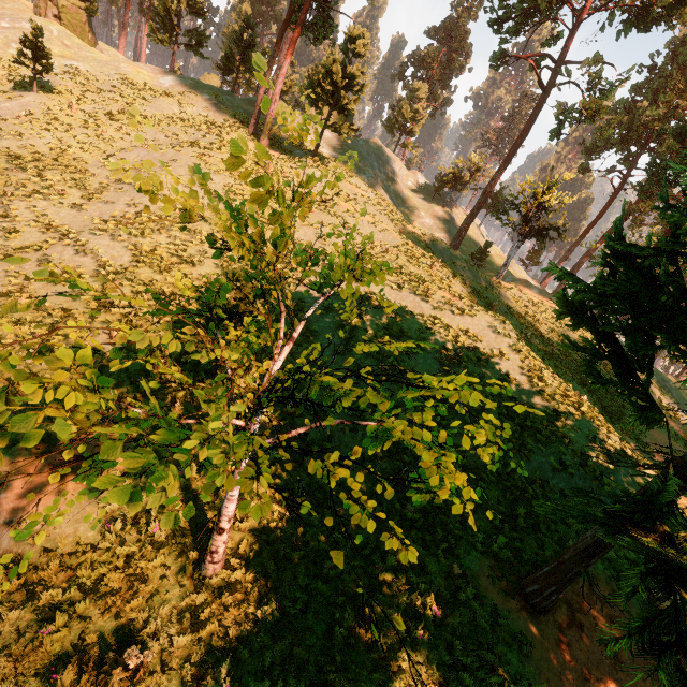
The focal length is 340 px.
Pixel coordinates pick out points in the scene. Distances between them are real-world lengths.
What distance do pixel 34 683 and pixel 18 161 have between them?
21939 millimetres

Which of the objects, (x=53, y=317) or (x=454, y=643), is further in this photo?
(x=53, y=317)

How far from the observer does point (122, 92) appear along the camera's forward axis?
1017 inches

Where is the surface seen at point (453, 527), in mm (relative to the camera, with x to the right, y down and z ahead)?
(2798, 4681, 8734)

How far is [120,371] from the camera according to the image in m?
9.82

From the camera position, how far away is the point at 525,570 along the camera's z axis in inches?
326

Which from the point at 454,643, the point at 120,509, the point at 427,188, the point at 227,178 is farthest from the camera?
the point at 427,188

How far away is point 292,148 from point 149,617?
33626mm

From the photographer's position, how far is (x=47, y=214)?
14562mm

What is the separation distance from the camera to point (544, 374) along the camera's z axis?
1439 centimetres

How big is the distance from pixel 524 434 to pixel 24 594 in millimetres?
13203

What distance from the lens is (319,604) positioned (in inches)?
263

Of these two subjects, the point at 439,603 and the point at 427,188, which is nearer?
the point at 439,603

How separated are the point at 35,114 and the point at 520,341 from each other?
99.0 ft

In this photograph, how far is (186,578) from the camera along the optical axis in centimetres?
655

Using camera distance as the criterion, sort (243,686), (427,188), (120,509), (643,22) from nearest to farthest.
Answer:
(243,686) < (120,509) < (643,22) < (427,188)

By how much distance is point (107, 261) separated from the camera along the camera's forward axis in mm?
13125

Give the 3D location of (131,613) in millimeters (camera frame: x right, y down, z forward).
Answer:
(-3686, 4694, 5973)

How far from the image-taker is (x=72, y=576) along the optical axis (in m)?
6.22

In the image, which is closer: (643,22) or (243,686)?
(243,686)

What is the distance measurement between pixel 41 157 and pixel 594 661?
29.0 metres

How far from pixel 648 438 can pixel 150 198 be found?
2811 cm

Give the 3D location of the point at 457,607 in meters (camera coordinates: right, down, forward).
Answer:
(2.37, 5.47, 7.13)
